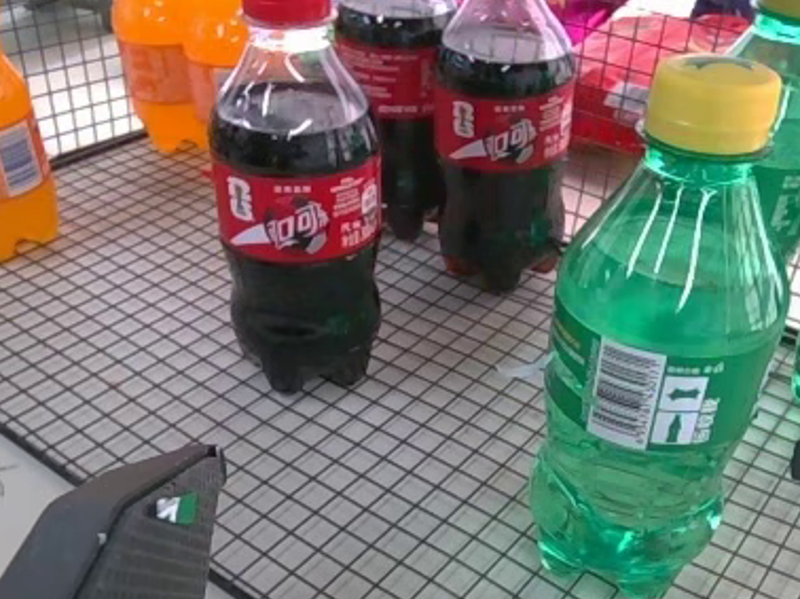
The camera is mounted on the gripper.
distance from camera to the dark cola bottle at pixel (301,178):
0.288 metres.
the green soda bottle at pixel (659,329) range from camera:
0.209 metres.
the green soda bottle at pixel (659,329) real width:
0.060 metres.
